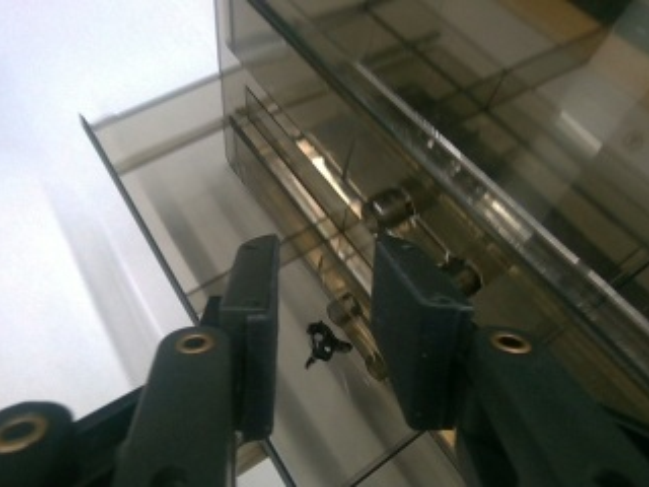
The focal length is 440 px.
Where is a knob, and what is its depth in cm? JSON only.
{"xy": [392, 207], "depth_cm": 11.7}
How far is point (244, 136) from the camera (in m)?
0.199
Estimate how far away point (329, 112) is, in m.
0.131
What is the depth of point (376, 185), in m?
0.129
